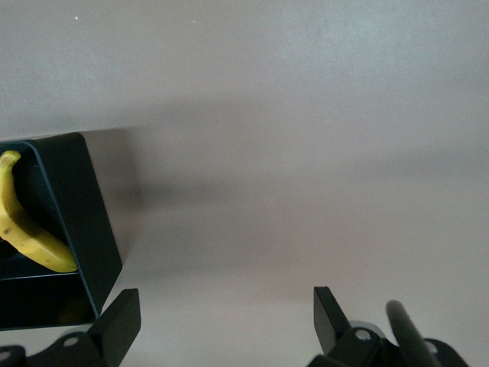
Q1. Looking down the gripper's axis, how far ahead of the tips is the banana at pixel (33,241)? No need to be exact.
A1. 24 cm

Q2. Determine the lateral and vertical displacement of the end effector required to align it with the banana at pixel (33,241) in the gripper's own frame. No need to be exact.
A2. 29 cm left, 5 cm down

